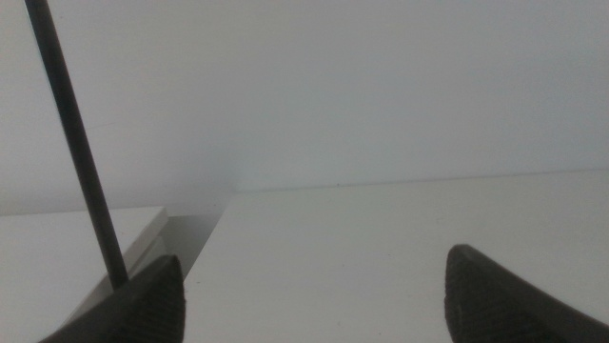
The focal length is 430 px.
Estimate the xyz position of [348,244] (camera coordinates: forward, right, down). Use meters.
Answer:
(0.521, 0.048, 0.086)

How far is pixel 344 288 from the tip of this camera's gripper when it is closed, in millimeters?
337

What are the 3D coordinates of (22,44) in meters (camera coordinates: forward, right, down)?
(0.628, -0.418, -0.189)

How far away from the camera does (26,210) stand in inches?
29.09

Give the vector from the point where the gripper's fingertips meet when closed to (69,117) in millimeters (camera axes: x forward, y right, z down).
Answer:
(308, -239, -84)

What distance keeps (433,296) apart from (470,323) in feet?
1.076

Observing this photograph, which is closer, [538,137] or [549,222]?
[549,222]

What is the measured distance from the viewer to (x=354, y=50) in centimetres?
60.3

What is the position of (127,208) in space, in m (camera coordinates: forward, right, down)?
(0.730, -0.306, 0.058)

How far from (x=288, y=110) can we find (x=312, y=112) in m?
0.036

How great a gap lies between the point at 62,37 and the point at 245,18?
27.3 cm

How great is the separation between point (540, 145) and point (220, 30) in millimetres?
491

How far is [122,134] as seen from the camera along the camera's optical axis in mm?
681

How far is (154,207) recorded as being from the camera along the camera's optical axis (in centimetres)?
68.8

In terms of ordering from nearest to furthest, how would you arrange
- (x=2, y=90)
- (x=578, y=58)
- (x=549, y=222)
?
(x=549, y=222), (x=578, y=58), (x=2, y=90)

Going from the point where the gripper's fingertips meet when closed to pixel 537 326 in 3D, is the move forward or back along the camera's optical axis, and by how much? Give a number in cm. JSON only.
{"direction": "back", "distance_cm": 4.1}

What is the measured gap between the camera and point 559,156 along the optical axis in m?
0.637

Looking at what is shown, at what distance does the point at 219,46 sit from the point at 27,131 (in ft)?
1.131

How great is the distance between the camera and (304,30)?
59.8cm

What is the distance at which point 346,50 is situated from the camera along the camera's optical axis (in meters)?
0.604

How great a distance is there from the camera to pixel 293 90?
0.632 m

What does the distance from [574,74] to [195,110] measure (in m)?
0.541

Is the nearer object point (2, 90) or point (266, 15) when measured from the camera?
point (266, 15)

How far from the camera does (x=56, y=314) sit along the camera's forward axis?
1.459 feet

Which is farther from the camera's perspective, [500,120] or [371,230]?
[500,120]

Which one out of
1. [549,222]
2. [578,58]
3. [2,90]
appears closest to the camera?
[549,222]

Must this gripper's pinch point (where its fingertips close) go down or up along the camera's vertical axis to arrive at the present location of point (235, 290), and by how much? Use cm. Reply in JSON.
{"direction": "down", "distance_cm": 9.6}
